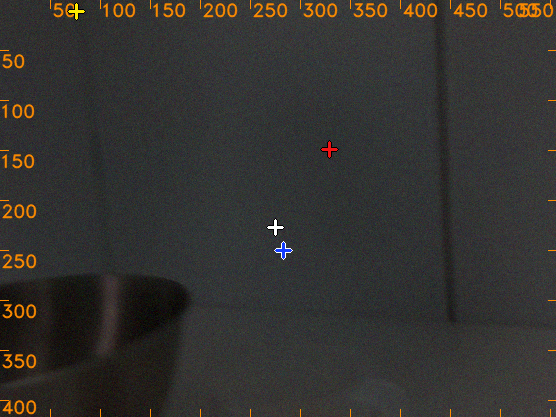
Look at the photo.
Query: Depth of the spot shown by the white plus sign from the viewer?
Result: 644 mm.
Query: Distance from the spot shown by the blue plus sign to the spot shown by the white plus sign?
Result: 25 mm.
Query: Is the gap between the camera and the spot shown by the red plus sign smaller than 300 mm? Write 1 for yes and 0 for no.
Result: 0
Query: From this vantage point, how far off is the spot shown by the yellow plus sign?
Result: 717 mm.
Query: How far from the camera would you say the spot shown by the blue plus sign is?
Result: 645 mm.
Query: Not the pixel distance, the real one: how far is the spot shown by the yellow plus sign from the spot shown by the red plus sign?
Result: 341 mm.
